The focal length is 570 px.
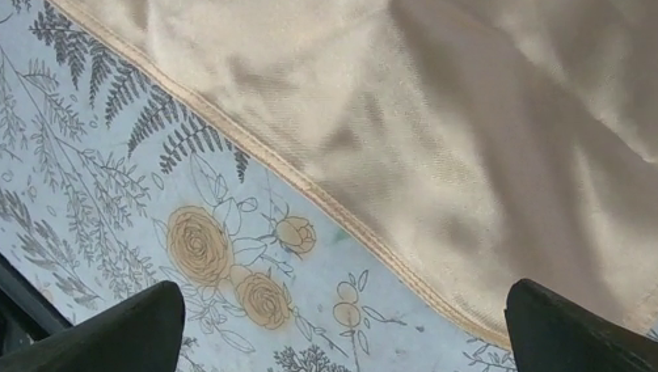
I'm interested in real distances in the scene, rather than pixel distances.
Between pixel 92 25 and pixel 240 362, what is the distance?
6.60 inches

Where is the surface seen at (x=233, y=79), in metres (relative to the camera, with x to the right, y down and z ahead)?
(-0.037, -0.042, 0.229)

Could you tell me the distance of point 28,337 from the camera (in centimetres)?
36.5

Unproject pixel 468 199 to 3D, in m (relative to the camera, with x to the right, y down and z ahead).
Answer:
(0.048, 0.005, 0.192)

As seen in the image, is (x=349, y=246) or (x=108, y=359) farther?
(x=349, y=246)

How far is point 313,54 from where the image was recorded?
0.687 ft

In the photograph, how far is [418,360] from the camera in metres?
0.218

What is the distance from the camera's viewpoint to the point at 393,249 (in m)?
0.212

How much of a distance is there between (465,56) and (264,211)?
0.345ft

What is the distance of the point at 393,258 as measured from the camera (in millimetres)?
210

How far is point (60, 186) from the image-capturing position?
0.307 meters

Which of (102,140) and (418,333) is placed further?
(102,140)

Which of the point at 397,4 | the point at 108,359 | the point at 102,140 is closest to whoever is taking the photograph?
the point at 108,359

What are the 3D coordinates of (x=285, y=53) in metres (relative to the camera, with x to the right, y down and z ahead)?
(-0.016, -0.049, 0.215)

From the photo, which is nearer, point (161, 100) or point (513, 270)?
point (513, 270)

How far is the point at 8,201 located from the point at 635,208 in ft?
1.071

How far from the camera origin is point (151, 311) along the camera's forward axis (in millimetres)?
124

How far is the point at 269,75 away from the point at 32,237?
20.1 cm

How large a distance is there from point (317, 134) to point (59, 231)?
0.601 ft

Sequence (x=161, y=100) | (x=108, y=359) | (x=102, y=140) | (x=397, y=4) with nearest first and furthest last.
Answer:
(x=108, y=359), (x=397, y=4), (x=161, y=100), (x=102, y=140)

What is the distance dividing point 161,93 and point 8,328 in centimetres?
22.7

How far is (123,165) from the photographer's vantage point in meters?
0.277

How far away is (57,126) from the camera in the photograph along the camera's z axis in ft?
0.971
